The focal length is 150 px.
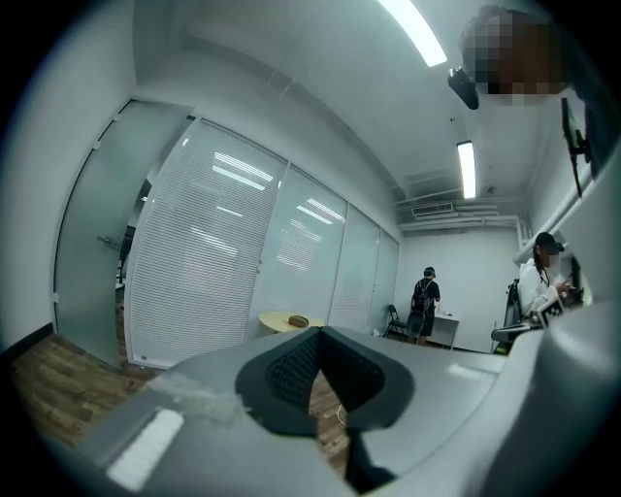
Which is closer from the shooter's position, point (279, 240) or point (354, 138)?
point (279, 240)

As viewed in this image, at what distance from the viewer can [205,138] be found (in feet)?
3.516

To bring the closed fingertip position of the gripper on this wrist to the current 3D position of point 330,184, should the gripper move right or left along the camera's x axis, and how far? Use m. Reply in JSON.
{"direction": "right", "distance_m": 0.229}

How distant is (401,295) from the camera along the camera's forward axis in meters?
3.378

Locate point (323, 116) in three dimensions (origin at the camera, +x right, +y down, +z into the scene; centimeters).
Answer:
(14.9, -217.5, 187.8)

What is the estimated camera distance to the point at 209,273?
1172 millimetres

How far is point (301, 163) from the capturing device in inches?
68.47

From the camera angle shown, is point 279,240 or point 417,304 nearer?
point 279,240

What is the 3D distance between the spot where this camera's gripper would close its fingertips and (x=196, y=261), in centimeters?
145.7

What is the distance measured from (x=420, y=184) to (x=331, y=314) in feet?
10.696

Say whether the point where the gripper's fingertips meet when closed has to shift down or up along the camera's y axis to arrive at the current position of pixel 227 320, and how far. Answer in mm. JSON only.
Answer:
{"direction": "down", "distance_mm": 636}

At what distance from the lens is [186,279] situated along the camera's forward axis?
41.23 inches

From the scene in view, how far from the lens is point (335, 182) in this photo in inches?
82.97

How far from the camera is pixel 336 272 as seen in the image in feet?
7.061

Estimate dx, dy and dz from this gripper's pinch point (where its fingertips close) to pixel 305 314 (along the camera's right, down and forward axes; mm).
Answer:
(-127, 763, 1710)

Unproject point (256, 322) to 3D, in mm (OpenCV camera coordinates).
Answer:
(-625, 776, 1442)

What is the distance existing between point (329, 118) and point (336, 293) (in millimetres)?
2800

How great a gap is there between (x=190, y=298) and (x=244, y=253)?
25.89 inches

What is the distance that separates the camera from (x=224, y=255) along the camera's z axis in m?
1.266

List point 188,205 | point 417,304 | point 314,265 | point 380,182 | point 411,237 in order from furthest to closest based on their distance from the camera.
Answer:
point 411,237, point 380,182, point 417,304, point 314,265, point 188,205

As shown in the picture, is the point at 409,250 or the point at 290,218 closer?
the point at 290,218

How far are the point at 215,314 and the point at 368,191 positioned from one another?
3.039m

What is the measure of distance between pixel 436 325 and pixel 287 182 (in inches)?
161.98

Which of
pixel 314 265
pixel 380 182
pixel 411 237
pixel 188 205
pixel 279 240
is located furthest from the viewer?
pixel 411 237

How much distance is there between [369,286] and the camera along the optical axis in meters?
2.706

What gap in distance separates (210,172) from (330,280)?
1.955 metres

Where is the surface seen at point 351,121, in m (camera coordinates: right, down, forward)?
(0.574, -1.995, 1.787)
